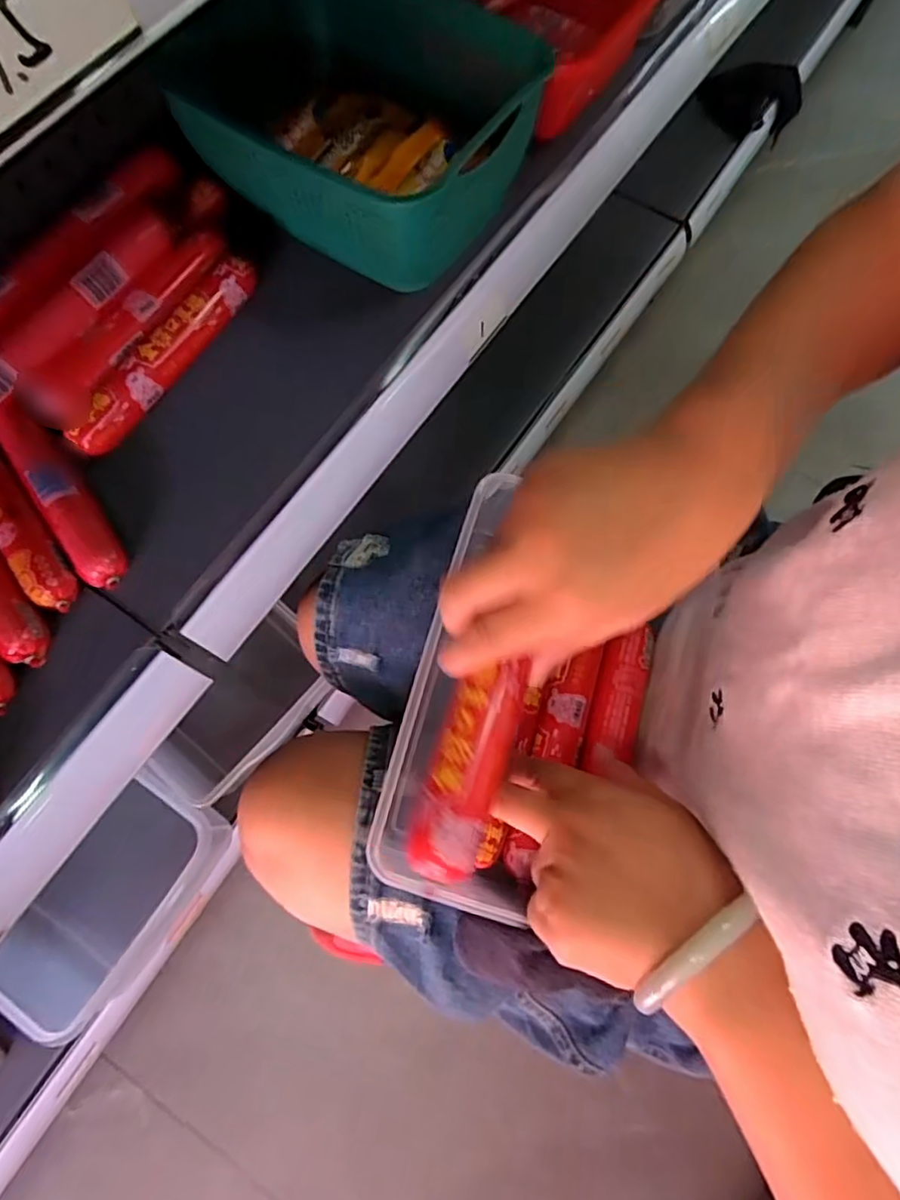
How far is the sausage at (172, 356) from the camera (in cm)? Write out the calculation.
Endpoints: (247, 261), (76, 451)
Actual size: about 17.8 cm
Size in the image = sqrt((247 - 76)^2 + (451 - 261)^2) = 256 px
Focal length: about 610 px
Depth = focal length * actual size / size in the image = 610 * 17.8 / 256 = 42.4 cm
